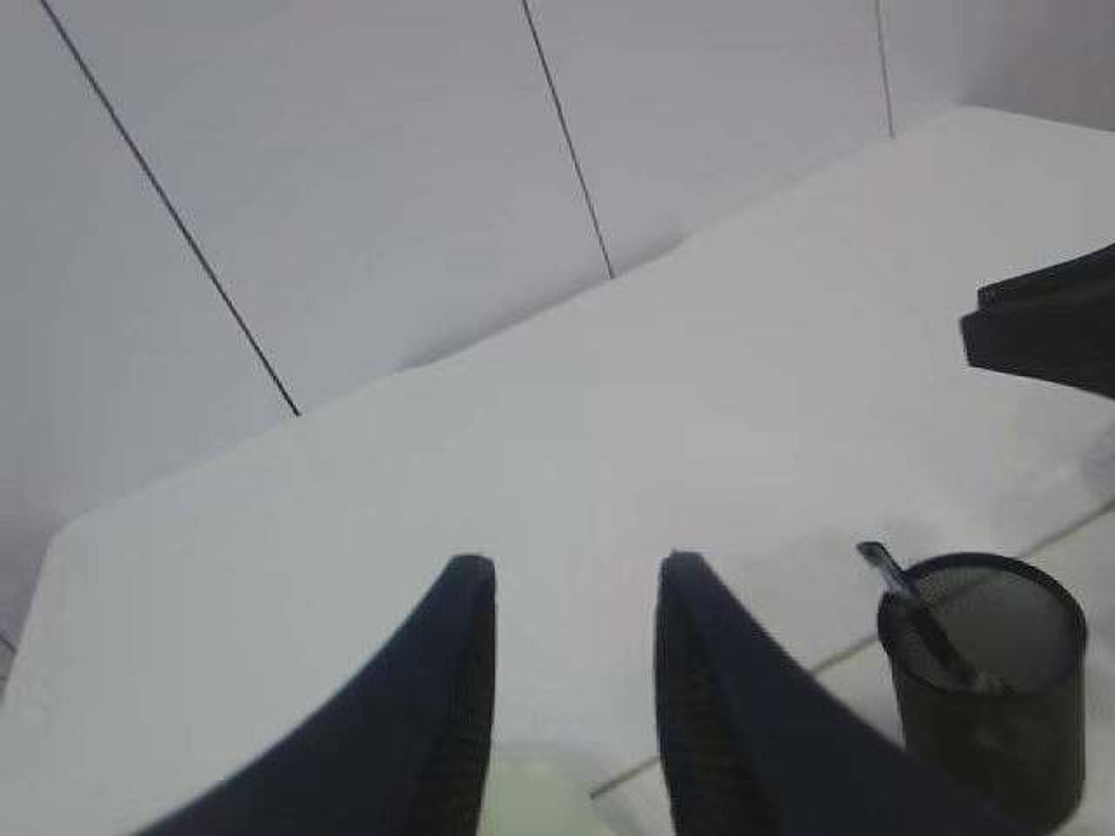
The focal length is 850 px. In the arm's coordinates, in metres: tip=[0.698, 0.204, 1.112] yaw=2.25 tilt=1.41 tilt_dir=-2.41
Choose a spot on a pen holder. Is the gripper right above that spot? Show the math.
Pen holder: at (985, 688)
Where the gripper would land: below the picture
Error right in the picture ≈ 0.116 m
Error up in the picture ≈ 0.180 m
Picture right, in the arm's axes = (cos(yaw), sin(yaw)) = (cos(2.25), sin(2.25)) = (-0.628, 0.778)
Picture up, in the arm's axes = (-sin(yaw), cos(yaw)) = (-0.778, -0.628)
Move = error right * picture right + error up * picture up = 0.116 * (-0.628, 0.778) + 0.180 * (-0.778, -0.628) = (-0.213, -0.023) m
New position = tip + move = (0.698, 0.204) + (-0.213, -0.023) = (0.485, 0.181) m
Length of the move = sqrt((-0.213)^2 + (-0.023)^2) = 0.214 m
Lined up (within 0.02 m)? 0.214 >= 0.02, so no
